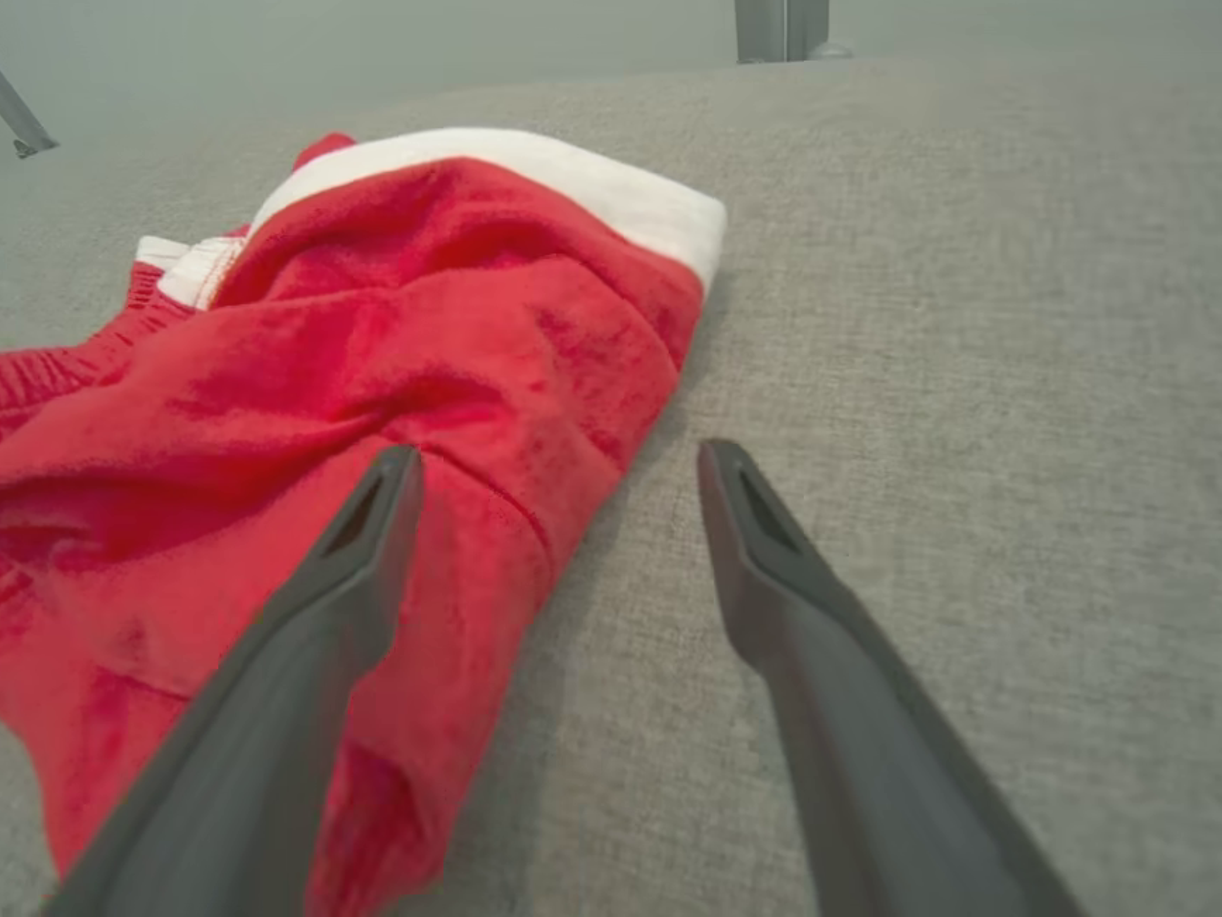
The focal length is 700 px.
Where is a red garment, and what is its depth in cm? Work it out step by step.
Location: (449, 309)
Endpoints: (48, 833), (387, 140)
Apparent size = √((387 − 48)² + (833 − 140)²) = 771 px
Physical size ≈ 14.9 cm
Distance from the camera = focal length × physical size ÷ apparent size = 700 × 14.9 ÷ 771 = 13.5 cm
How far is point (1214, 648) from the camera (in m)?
0.103
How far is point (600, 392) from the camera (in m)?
0.135
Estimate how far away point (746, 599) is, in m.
0.087
